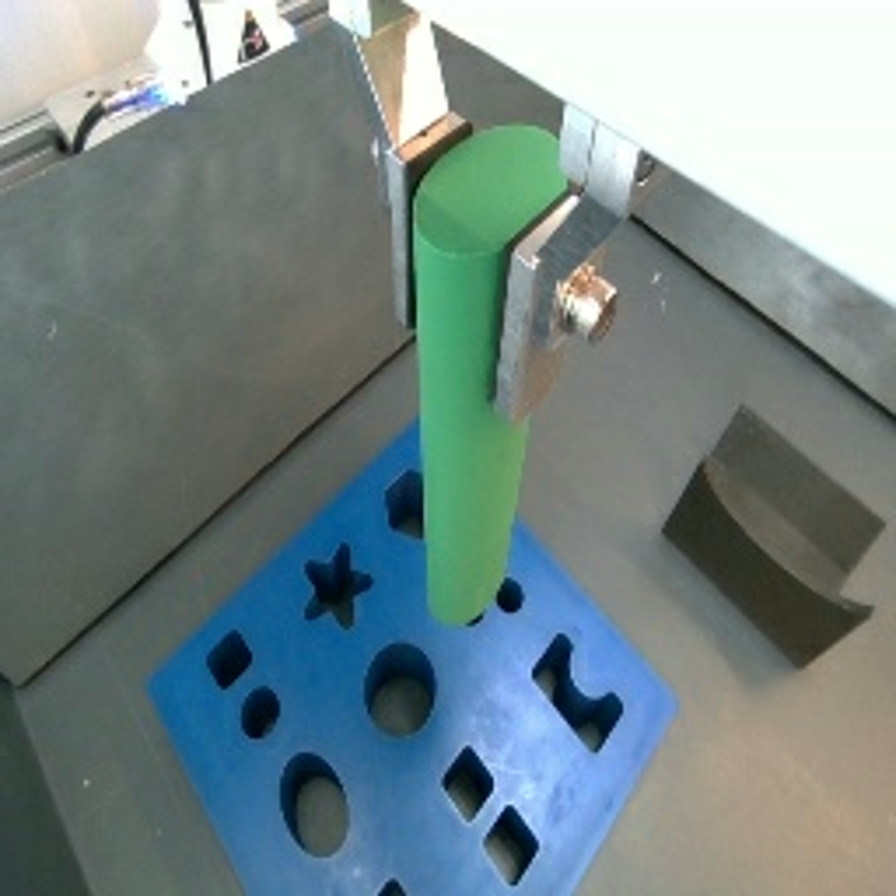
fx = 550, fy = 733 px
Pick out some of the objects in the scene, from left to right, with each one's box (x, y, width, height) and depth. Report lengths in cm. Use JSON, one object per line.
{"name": "blue shape sorting board", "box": [150, 427, 526, 469], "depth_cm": 31.2}
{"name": "dark gray curved block", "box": [665, 410, 217, 255], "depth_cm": 43.5}

